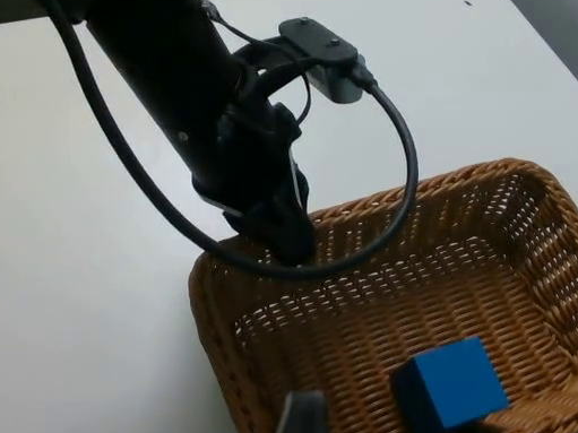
Query: Camera distance of the blue cube near (x=449, y=390)? (Unit: metres) Number only.
Result: 0.437
Query: Quick check: how far is the blue cube near (x=449, y=390) from the point at (x=198, y=171)? (Unit: metres) Number only.
Result: 0.210
Query: How far away from the viewer does the point at (x=63, y=330) sit? (Unit: metres) Number only.
Result: 0.494
Query: Tell me the distance between the camera and the point at (x=398, y=25). (Unit: metres) Number only.
Result: 0.751
Query: How much distance separates the camera from the point at (x=198, y=171)? (Unit: metres) Number only.
Result: 0.398
Query: Would you say the point at (x=516, y=249) lies more than 1 m from where the camera is? Return a boolean.
Result: false
Query: Depth estimate for the point at (x=346, y=182), please. (Unit: metres) Number only.
Result: 0.613
Query: distance from camera to the point at (x=222, y=325)? (Unit: metres) Number only.
Result: 0.441
